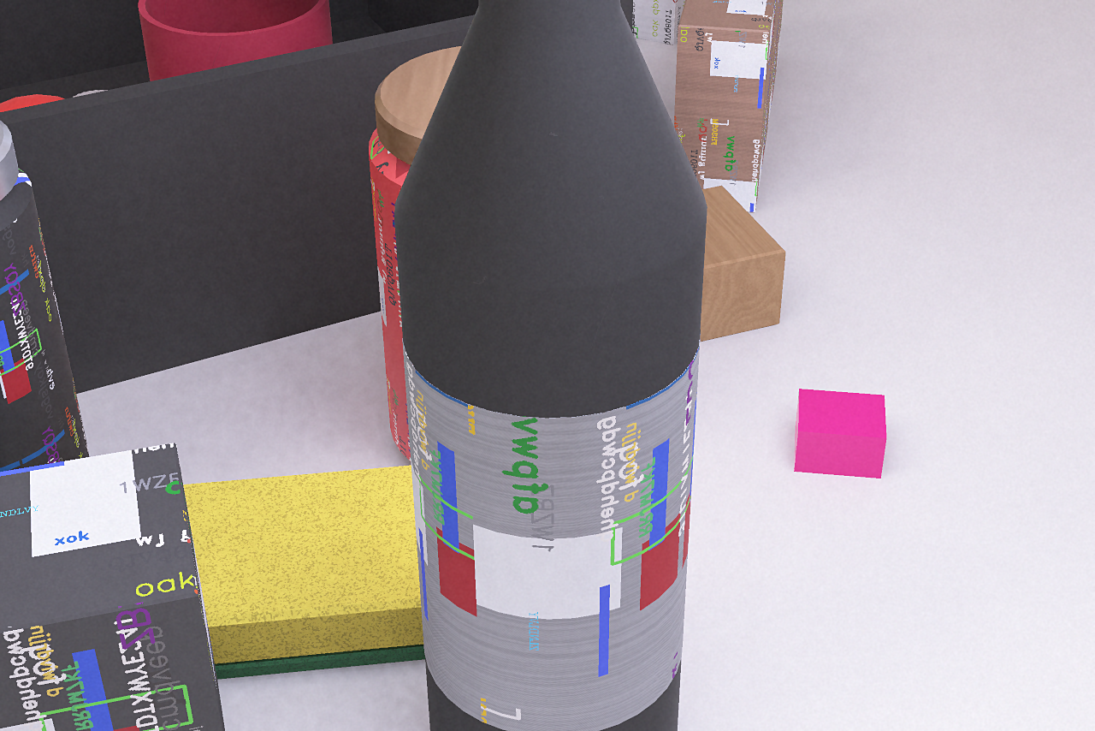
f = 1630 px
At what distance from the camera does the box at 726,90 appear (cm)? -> 73.0
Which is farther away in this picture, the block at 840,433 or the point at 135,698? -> block at 840,433
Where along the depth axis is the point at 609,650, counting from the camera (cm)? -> 43.5
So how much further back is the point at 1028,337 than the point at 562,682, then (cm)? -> 24.0
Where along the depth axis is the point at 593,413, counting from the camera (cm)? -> 38.7
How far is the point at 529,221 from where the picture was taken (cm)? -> 36.3
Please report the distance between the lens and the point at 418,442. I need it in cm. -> 41.8
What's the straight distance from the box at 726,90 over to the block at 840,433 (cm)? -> 20.2
